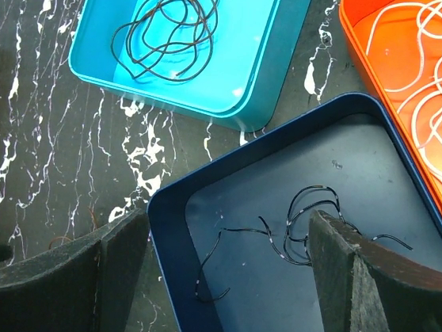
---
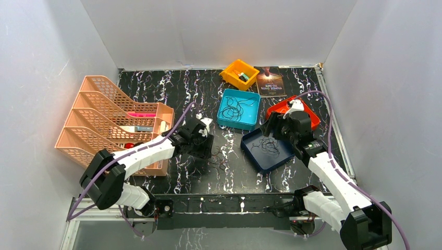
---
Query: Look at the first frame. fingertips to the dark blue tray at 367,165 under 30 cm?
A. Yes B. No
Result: A
